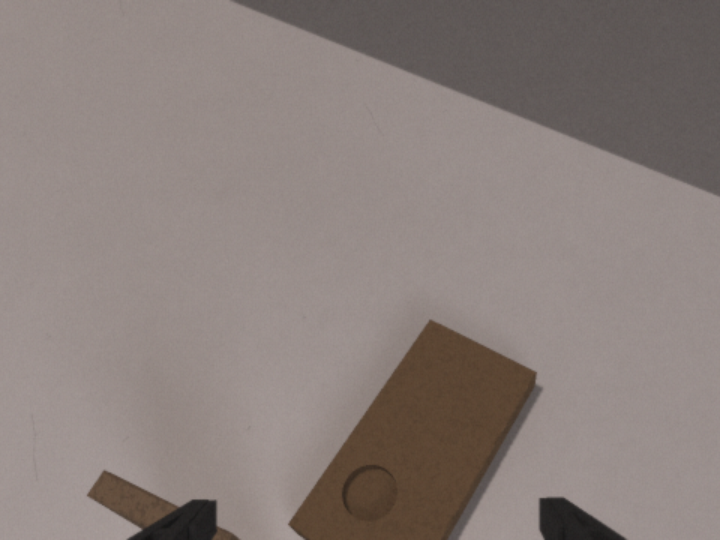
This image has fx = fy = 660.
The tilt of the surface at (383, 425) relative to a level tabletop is 0 degrees.
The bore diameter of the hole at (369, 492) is 2.0 centimetres.
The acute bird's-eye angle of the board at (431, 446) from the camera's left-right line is 55 degrees.
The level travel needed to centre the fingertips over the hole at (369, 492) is 3.1 centimetres.
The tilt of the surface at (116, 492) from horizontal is 0 degrees.
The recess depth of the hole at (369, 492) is 0.4 centimetres.
